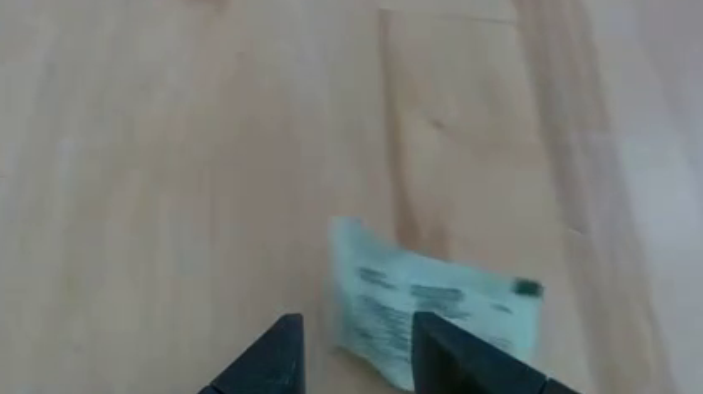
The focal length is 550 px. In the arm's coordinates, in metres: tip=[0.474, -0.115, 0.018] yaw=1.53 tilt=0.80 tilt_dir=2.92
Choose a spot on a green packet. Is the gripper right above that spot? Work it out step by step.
Green packet: at (395, 282)
Spot straight below the gripper: (334, 350)
Offset right in the picture: about 0.014 m
Offset up in the picture: about 0.016 m
Picture right, in the arm's axes = (cos(yaw), sin(yaw)) = (cos(1.53), sin(1.53)) = (0.041, 0.999)
Picture up, in the arm's axes = (-sin(yaw), cos(yaw)) = (-0.999, 0.041)
Move = offset right * picture right + offset up * picture up = 0.014 * (0.041, 0.999) + 0.016 * (-0.999, 0.041) = (-0.015, 0.015) m
New position = tip + move = (0.474, -0.115) + (-0.015, 0.015) = (0.459, -0.100) m
Length of the move = sqrt((-0.015)^2 + 0.015^2) = 0.021 m
Lined up (within 0.02 m)? 0.021 >= 0.02, so no
